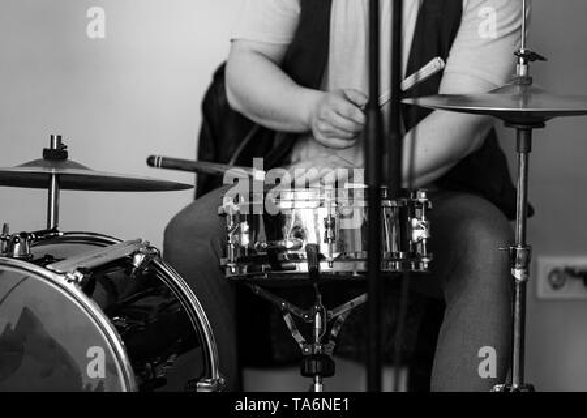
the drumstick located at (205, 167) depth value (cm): 289
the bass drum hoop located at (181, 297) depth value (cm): 263
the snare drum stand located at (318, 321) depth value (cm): 271
